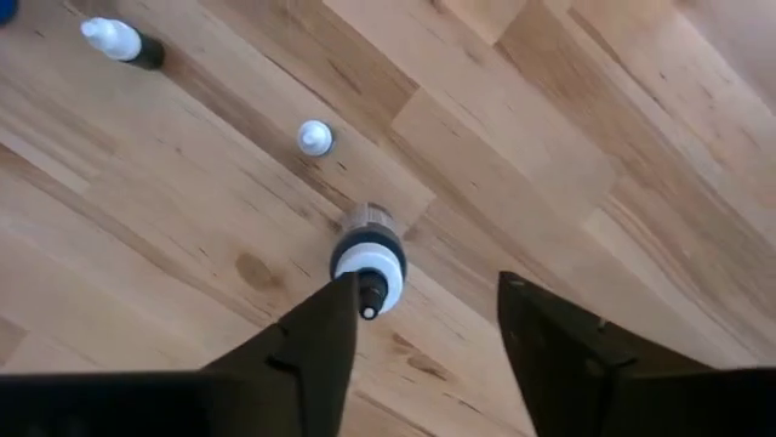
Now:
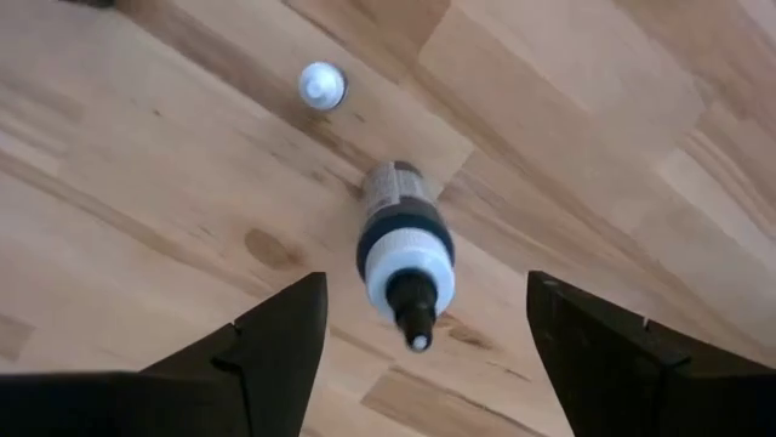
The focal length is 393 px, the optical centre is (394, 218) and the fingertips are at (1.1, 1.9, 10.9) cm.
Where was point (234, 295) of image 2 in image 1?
[221, 313]
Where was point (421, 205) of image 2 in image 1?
[384, 229]
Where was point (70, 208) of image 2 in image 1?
[88, 224]
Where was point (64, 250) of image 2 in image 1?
[75, 261]
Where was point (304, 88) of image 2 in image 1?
[301, 137]
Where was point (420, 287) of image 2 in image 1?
[375, 278]
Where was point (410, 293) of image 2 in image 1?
[368, 281]
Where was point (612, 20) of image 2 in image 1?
[542, 108]
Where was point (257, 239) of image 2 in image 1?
[247, 263]
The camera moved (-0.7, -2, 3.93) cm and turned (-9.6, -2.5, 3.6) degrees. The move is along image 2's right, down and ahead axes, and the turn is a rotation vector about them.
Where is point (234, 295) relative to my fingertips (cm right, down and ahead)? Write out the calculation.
Match in image 1: (221, 313)
Lens distortion: small
Corrected for the turn = (221, 313) rotated by (9.6, 2.5, -3.6) degrees = (249, 254)
Disparity in y = 254 - 295 = -41 px
Pixels from centre = 254 - 218 = 36 px
Depth = (focal length × move down - pixels from centre × move ahead) / disparity = (393 × (-2) - 36 × 3.93) / (-41) = (-786 - 141.48) / (-41) = -927.48 / (-41) = 22.6 cm
Right of the camera = (x - centre x) × depth / focal length = (234 - 394) × 22.6 / 393 = -9.2 cm
Down from the camera = (y - centre y) × depth / focal length = (295 - 218) × 22.6 / 393 = 4.4 cm
From the fingertips = (right, down, depth) - fingertips = (-9.2, 4.4, 22.6) - (1.1, 1.9, 10.9) = (-10.3, 2.5, 11.7) cm
Is that point where the fingertips would close? no
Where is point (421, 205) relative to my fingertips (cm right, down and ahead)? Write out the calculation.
Match in image 1: (384, 229)
Lens distortion: small
Corrected for the turn = (384, 229) rotated by (9.6, 2.5, -3.6) degrees = (400, 163)
Disparity in y = 163 - 205 = -42 px
Pixels from centre = 163 - 218 = -55 px
Depth = (focal length × move down - pixels from centre × move ahead) / disparity = (393 × (-2) - (-55) × 3.93) / (-42) = (-786 - (-216.15)) / (-42) = -569.85 / (-42) = 13.6 cm
Right of the camera = (x - centre x) × depth / focal length = (421 - 394) × 13.6 / 393 = 0.9 cm
Down from the camera = (y - centre y) × depth / focal length = (205 - 218) × 13.6 / 393 = -0.4 cm
From the fingertips = (right, down, depth) - fingertips = (0.9, -0.4, 13.6) - (1.1, 1.9, 10.9) = (-0.2, -2.3, 2.7) cm
Is that point where the fingertips would close? no
